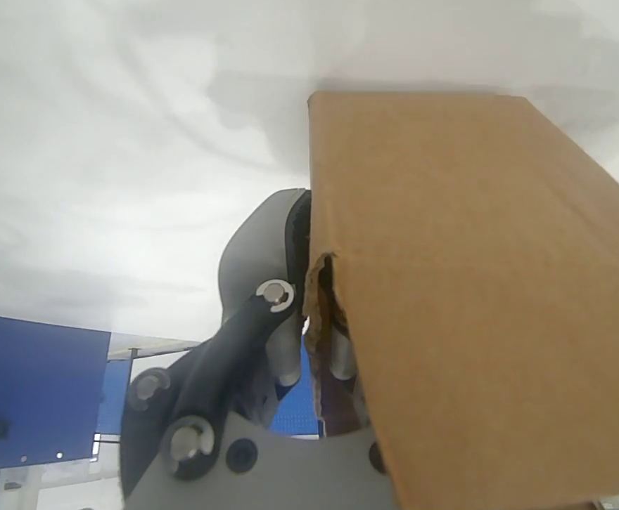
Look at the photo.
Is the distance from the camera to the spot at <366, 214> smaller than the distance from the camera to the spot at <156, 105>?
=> Yes.
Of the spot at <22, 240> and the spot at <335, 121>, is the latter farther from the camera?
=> No.
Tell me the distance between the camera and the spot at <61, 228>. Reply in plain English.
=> The range from the camera to the spot at <61, 228> is 20.6 centimeters.
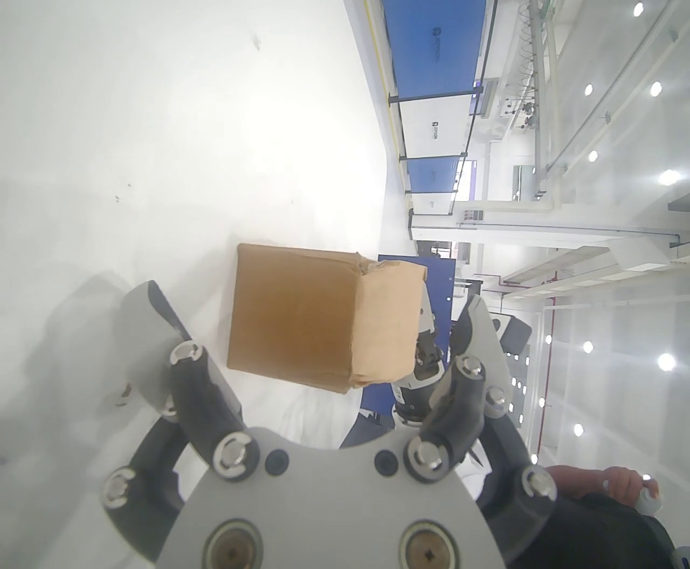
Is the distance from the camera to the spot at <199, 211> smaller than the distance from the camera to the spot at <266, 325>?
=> Yes.
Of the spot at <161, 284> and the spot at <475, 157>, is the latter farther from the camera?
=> Yes.
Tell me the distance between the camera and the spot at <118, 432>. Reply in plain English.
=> The range from the camera to the spot at <118, 432> is 10.2 centimeters.
